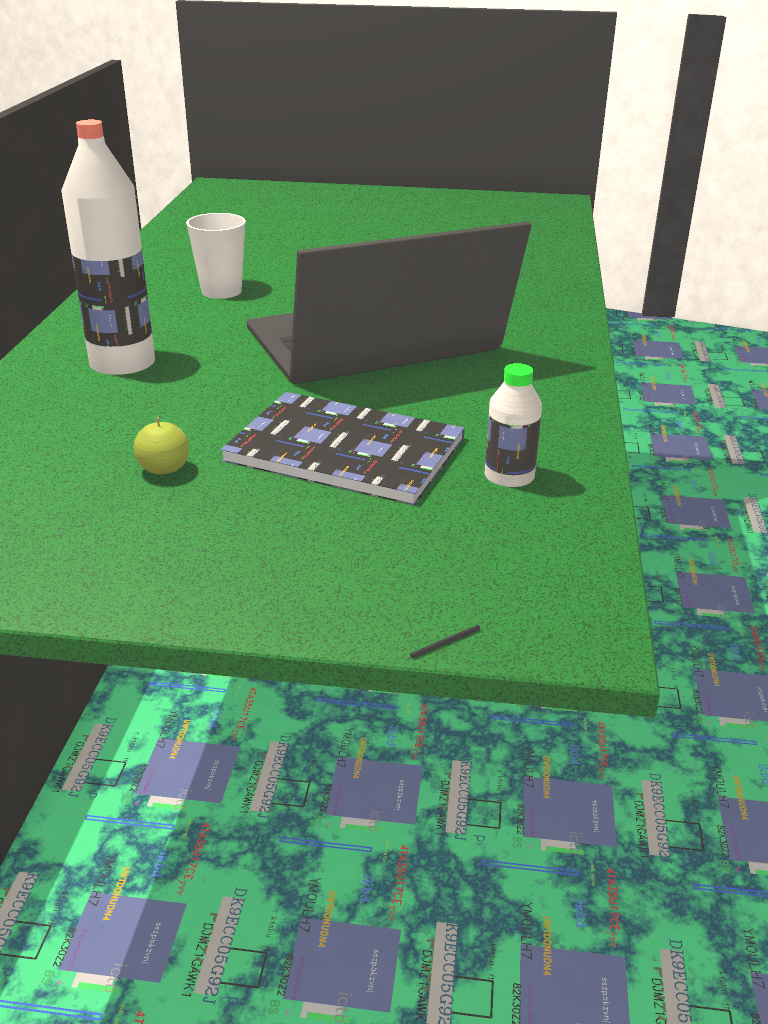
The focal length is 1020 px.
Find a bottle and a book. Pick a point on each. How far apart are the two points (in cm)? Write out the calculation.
Bottle: at (513, 429), depth ≈ 108.6 cm
Book: at (346, 447), depth ≈ 116.5 cm
Difference in the image plane ≈ 18.1 cm
Depth difference = 116.5 - 108.6 = 7.9 cm
Straight-line distance = sqrt(difference in the image plane^2 + depth difference^2) = sqrt(18.1^2 + 7.9^2) = 19.7 cm
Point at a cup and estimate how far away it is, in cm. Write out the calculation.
Location: (218, 252)
Edges: (216, 213), (216, 298)
Apparent size = 298 - 213 = 85 px
Physical size ≈ 13.5 cm
Distance from the camera = focal length * physical size / apparent size = 1020 * 13.5 / 85 = 162.0 cm
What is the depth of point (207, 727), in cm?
212.8
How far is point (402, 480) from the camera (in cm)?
110.4
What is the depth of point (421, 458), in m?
1.15
